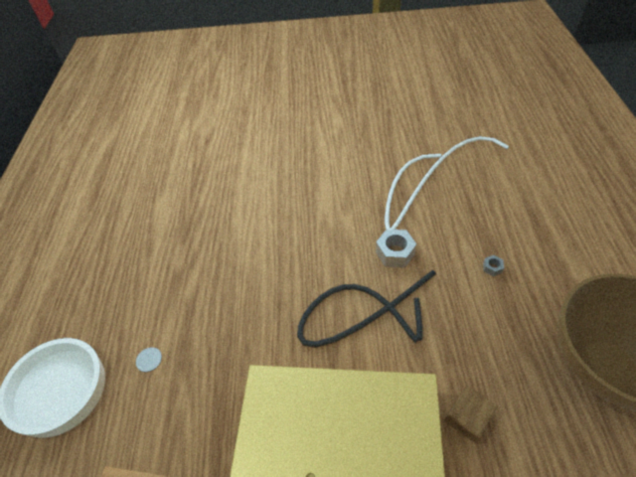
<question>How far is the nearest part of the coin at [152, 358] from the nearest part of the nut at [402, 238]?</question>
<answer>Approximately 256mm</answer>
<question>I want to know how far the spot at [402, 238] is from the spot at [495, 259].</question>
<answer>Approximately 103mm</answer>
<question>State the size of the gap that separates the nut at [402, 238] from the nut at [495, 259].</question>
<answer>Approximately 76mm</answer>
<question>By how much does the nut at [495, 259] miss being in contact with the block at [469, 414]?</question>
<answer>Approximately 139mm</answer>
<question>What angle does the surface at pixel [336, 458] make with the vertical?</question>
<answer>Approximately 90 deg</answer>
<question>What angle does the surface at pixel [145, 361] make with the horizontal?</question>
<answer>Approximately 0 deg</answer>
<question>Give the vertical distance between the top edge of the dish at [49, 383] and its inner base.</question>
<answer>Approximately 15mm</answer>
